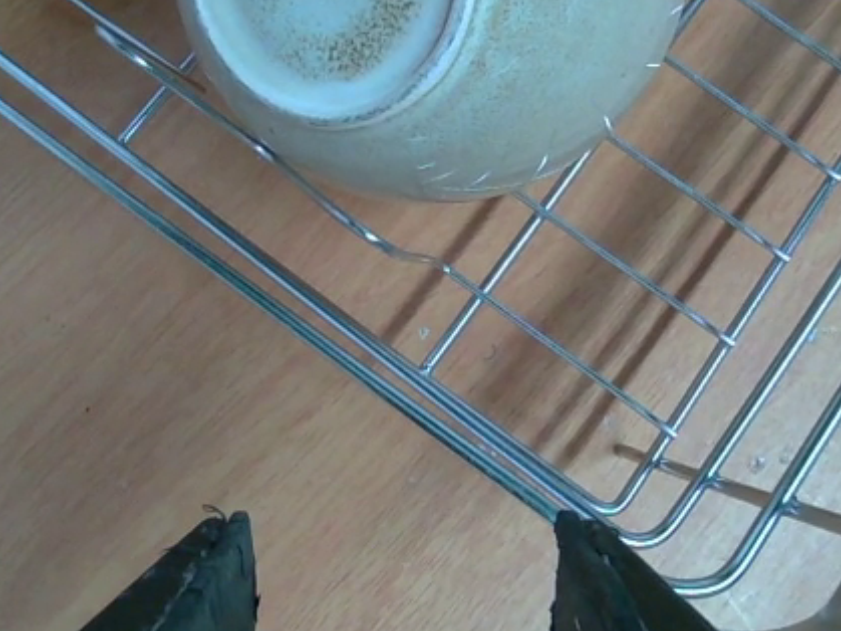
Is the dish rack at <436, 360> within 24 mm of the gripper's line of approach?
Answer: Nope
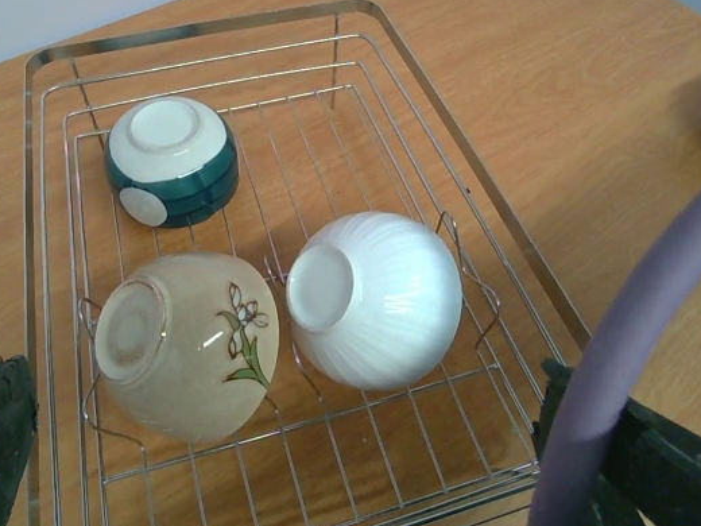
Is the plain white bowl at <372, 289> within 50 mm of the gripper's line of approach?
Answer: Nope
